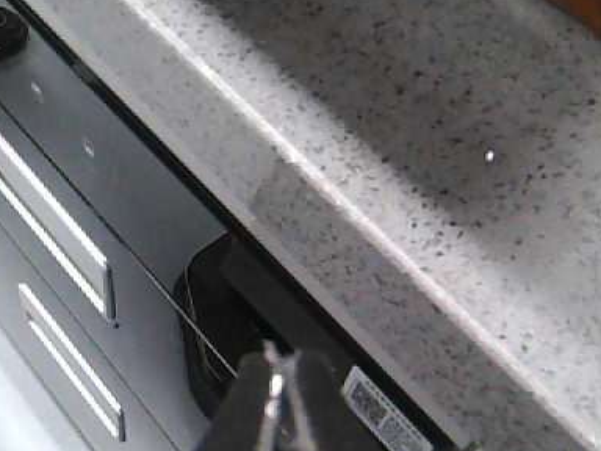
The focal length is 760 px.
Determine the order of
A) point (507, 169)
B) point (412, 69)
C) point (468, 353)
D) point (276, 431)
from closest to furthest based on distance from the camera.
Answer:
point (276, 431), point (468, 353), point (507, 169), point (412, 69)

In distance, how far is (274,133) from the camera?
219 mm

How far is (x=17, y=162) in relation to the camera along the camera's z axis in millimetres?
524

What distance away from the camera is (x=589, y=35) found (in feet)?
0.859

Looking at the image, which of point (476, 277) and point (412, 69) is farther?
point (412, 69)

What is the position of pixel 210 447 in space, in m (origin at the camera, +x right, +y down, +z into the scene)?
(-0.010, 0.025, 0.086)

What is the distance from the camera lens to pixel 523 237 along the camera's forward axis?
0.681 ft

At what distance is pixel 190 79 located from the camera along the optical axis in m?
0.236

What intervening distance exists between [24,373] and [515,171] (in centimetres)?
98.1

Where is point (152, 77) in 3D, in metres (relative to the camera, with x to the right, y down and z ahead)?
(-0.050, -0.050, 0.255)

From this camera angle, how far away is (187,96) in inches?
9.57

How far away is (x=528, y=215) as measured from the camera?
0.212 meters

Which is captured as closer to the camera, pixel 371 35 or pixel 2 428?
pixel 371 35

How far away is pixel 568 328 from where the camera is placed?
0.631 ft

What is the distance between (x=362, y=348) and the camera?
0.283 meters

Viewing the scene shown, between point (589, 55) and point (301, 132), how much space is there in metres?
0.106

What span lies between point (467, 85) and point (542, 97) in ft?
0.078

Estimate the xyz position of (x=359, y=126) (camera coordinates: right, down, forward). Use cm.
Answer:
(1.7, -2.9, 22.5)

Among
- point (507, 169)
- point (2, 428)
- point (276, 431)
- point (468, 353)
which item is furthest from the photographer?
point (2, 428)

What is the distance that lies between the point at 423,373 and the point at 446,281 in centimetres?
3.2

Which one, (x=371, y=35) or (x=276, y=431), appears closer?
(x=276, y=431)

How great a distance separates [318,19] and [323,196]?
71 millimetres

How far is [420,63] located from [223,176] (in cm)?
7.3
